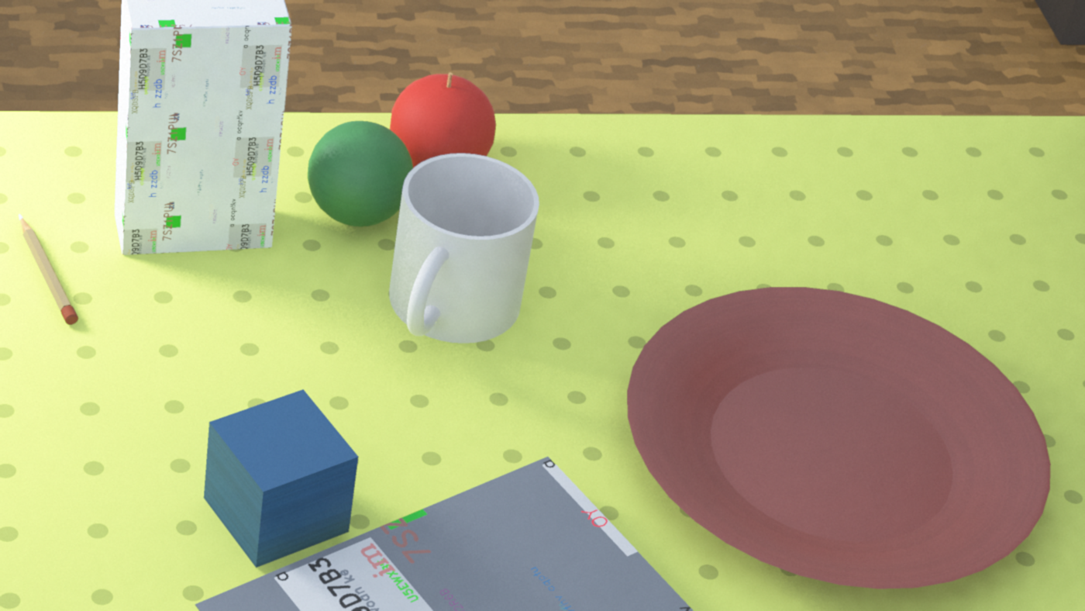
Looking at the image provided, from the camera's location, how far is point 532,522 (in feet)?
4.378

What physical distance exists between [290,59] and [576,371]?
175.8 centimetres

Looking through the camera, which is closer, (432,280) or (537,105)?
(432,280)

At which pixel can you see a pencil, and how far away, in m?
(49,274), 1.447 m

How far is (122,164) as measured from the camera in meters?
1.454

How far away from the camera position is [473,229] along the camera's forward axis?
4.944 ft

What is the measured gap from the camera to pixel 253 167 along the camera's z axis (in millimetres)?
1460

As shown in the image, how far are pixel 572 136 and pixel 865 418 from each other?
1.017ft

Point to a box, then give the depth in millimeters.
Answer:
(200, 123), 1428 millimeters

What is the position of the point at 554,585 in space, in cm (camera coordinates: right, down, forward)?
(0.6, 15.0, 130.1)

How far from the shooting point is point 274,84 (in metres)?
1.423

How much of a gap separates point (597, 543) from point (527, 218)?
0.232 metres

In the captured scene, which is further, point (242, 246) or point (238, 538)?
point (242, 246)

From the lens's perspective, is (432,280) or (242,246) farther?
(242,246)

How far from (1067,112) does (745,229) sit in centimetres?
182.9

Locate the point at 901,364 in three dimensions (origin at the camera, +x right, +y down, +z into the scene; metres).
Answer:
(0.222, 0.037, 1.492)

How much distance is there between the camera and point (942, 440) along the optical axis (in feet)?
4.769

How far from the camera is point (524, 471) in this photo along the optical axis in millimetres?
1364

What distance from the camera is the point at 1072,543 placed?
1.408 m
